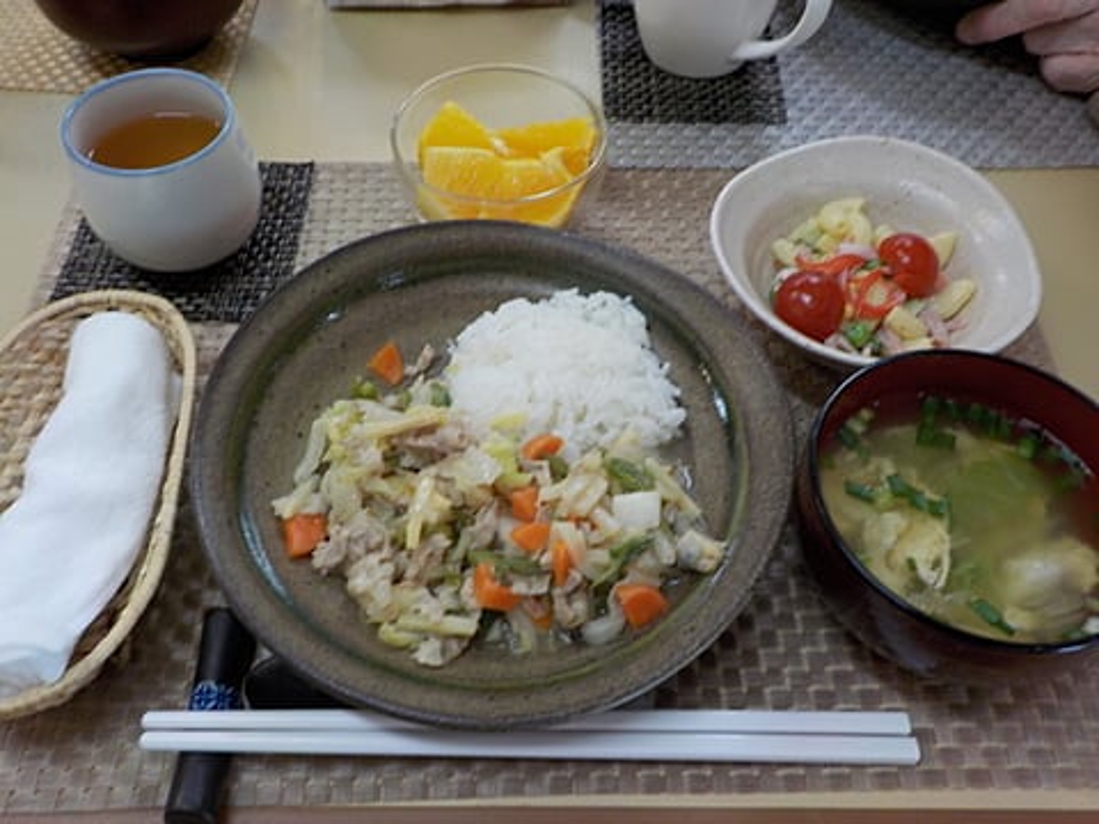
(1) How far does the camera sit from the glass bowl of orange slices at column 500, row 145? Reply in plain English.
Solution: Close to 618 millimetres.
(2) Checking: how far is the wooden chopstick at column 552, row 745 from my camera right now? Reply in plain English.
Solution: The wooden chopstick at column 552, row 745 sits about 469 millimetres away.
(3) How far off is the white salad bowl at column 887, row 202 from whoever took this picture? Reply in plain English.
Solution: 604 millimetres from the camera.
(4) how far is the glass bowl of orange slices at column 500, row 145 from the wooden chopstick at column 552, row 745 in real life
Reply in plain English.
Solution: Just about 264 millimetres.
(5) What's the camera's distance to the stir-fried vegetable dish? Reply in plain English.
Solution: Maybe 498 millimetres.
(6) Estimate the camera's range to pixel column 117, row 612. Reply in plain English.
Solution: Somewhere near 484 millimetres.
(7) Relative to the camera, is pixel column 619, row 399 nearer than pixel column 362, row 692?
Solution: No.
